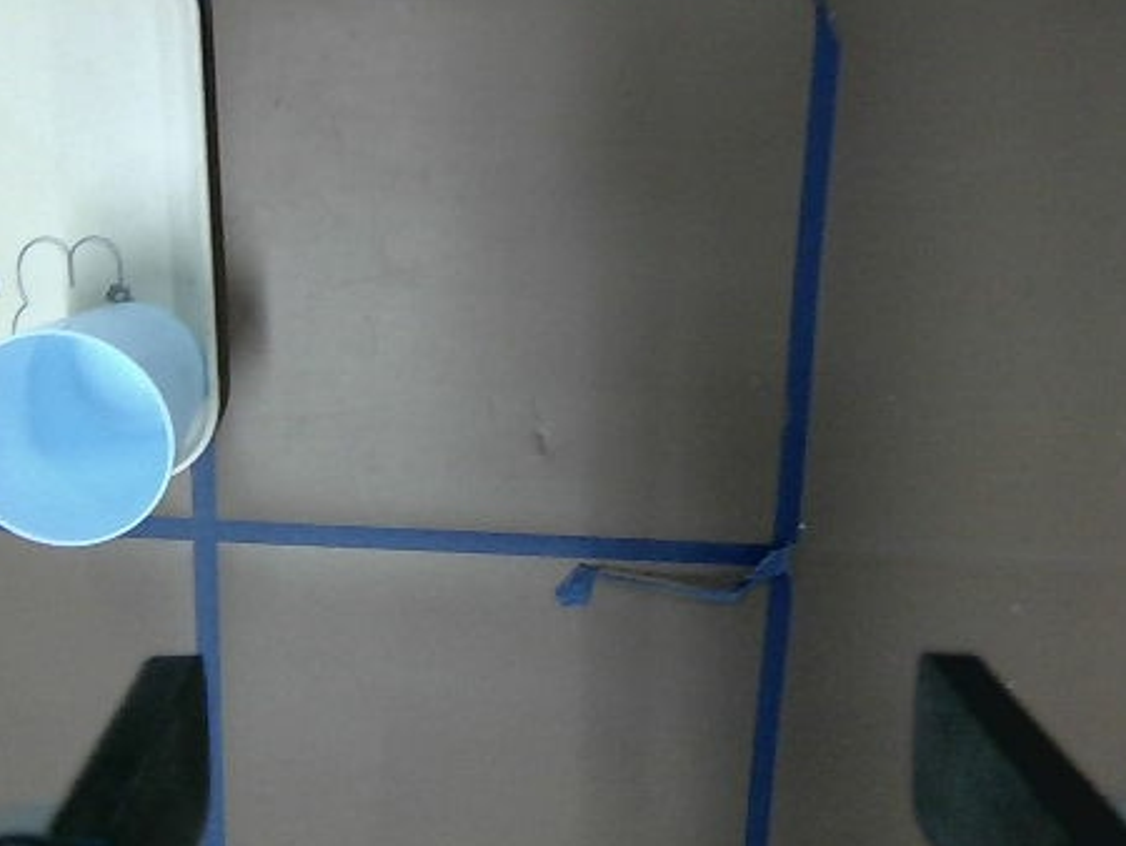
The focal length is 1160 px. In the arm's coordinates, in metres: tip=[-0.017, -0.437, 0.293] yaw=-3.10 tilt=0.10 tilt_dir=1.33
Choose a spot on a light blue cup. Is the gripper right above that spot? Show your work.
Light blue cup: pixel (71, 416)
Going straight down, the gripper lands at: (536, 252)
Error right in the image ≈ -0.172 m
Error up in the image ≈ -0.054 m
Image right, in the arm's axes = (cos(yaw), sin(yaw)) = (cos(-3.10), sin(-3.10)) = (-0.999, -0.042)
Image up, in the arm's axes = (-sin(yaw), cos(yaw)) = (0.042, -0.999)
Move = error right · image right + error up · image up = -0.172 · (-0.999, -0.042) + (-0.054) · (0.042, -0.999) = (0.170, 0.061) m
Target = tip + move = (-0.017, -0.437) + (0.170, 0.061) = (0.153, -0.376) m
Length of the move = √(0.170² + 0.061²) = 0.181 m
Lined up (within 0.02 m)? 0.181 ≥ 0.02, so no
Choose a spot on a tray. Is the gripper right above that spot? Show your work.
Tray: pixel (16, 103)
Going straight down, the gripper lands at: (536, 252)
Error right in the image ≈ -0.198 m
Error up in the image ≈ 0.059 m
Image right, in the arm's axes = (cos(yaw), sin(yaw)) = (cos(-3.10), sin(-3.10)) = (-0.999, -0.042)
Image up, in the arm's axes = (-sin(yaw), cos(yaw)) = (0.042, -0.999)
Move = error right · image right + error up · image up = -0.198 · (-0.999, -0.042) + 0.059 · (0.042, -0.999) = (0.200, -0.051) m
Target = tip + move = (-0.017, -0.437) + (0.200, -0.051) = (0.183, -0.488) m
Length of the move = √(0.200² + (-0.051)²) = 0.206 m
Lined up (within 0.02 m)? 0.206 ≥ 0.02, so no
